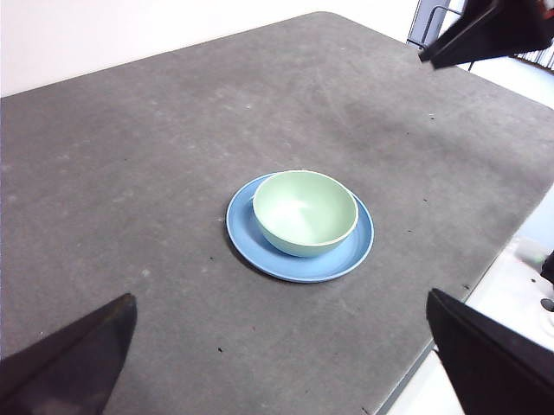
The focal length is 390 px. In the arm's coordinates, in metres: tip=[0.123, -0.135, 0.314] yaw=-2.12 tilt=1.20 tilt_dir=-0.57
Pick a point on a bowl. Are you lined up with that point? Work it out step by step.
Bowl: at (305, 212)
Going straight down, the gripper lands: below the picture
Gap right in the picture ≈ 0.048 m
Gap up in the picture ≈ 0.346 m
Picture right, in the arm's axes = (cos(yaw), sin(yaw)) = (cos(-2.12), sin(-2.12)) = (-0.522, -0.853)
Picture up, in the arm's axes = (-sin(yaw), cos(yaw)) = (0.853, -0.522)
Move = gap right × picture right + gap up × picture up = 0.048 × (-0.522, -0.853) + 0.346 × (0.853, -0.522) = (0.270, -0.222) m
Goal = tip + move = (0.123, -0.135) + (0.270, -0.222) = (0.393, -0.357) m
Distance to move = √(0.270² + (-0.222)²) = 0.350 m
Lined up (within 0.02 m)? 0.350 ≥ 0.02, so no
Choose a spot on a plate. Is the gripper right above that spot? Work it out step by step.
Plate: at (260, 254)
Going straight down, the gripper lands: below the picture
Gap right in the picture ≈ -0.013 m
Gap up in the picture ≈ 0.266 m
Picture right, in the arm's axes = (cos(yaw), sin(yaw)) = (cos(-2.12), sin(-2.12)) = (-0.522, -0.853)
Picture up, in the arm's axes = (-sin(yaw), cos(yaw)) = (0.853, -0.522)
Move = gap right × picture right + gap up × picture up = -0.013 × (-0.522, -0.853) + 0.266 × (0.853, -0.522) = (0.234, -0.128) m
Goal = tip + move = (0.123, -0.135) + (0.234, -0.128) = (0.357, -0.263) m
Distance to move = √(0.234² + (-0.128)²) = 0.267 m
Lined up (within 0.02 m)? 0.267 ≥ 0.02, so no
